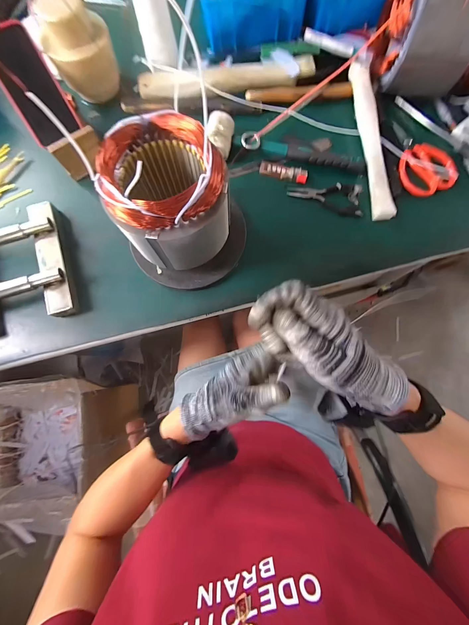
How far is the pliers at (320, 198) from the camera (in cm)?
46.2
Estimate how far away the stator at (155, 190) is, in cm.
36.2
